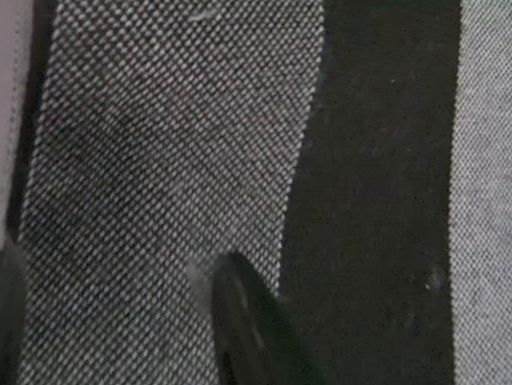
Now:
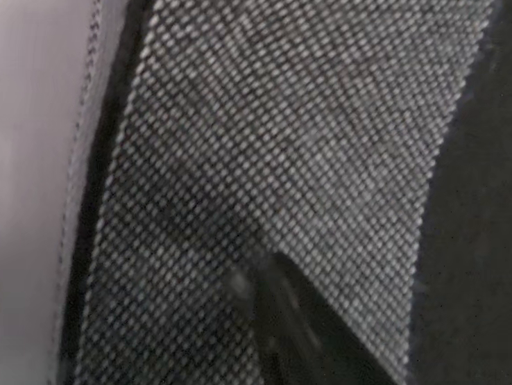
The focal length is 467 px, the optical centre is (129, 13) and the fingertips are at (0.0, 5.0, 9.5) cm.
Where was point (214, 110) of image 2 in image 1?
[100, 175]
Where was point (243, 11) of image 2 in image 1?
[110, 104]
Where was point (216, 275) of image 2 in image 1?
[113, 304]
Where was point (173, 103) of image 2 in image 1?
[65, 174]
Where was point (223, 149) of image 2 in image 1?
[111, 203]
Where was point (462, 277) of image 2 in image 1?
[321, 287]
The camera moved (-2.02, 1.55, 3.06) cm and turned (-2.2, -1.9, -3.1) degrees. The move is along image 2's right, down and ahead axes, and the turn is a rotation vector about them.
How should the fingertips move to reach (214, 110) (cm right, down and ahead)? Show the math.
Match in image 1: (100, 175)
Lens distortion: small
Corrected for the turn = (100, 175) rotated by (2.2, 1.9, 3.1) degrees = (108, 154)
Shift in x = 108 - 214 = -106 px
Pixels from centre = 108 - 129 = -21 px
Depth = (focal length * move right - pixels from centre * move ahead) / shift = (467 * (-2.02) - (-21) * 3.06) / (-106) = (-943.34 - (-64.26)) / (-106) = -879.08 / (-106) = 8.3 cm
Right of the camera = (x - centre x) * depth / focal length = (214 - 129) * 8.3 / 467 = 1.5 cm
Down from the camera = (y - centre y) * depth / focal length = (110 - 13) * 8.3 / 467 = 1.7 cm
From the fingertips = (right, down, depth) - fingertips = (1.5, 1.7, 8.3) - (0.0, 5.0, 9.5) = (1.5, -3.3, -1.2) cm
Between the fingers? no
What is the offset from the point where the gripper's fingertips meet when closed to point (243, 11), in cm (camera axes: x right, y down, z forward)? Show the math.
Match in image 1: (110, 104)
Lens distortion: small
Corrected for the turn = (110, 104) rotated by (2.2, 1.9, 3.1) degrees = (121, 85)
Shift in x = 121 - 243 = -122 px
Pixels from centre = 121 - 129 = -8 px
Depth = (focal length * move right - pixels from centre * move ahead) / shift = (467 * (-2.02) - (-8) * 3.06) / (-122) = (-943.34 - (-24.48)) / (-122) = -918.86 / (-122) = 7.5 cm
Right of the camera = (x - centre x) * depth / focal length = (243 - 129) * 7.5 / 467 = 1.8 cm
Down from the camera = (y - centre y) * depth / focal length = (11 - 13) * 7.5 / 467 = 0.0 cm
From the fingertips = (right, down, depth) - fingertips = (1.8, 0.0, 7.5) - (0.0, 5.0, 9.5) = (1.8, -5.0, -2.0) cm
Between the fingers? no
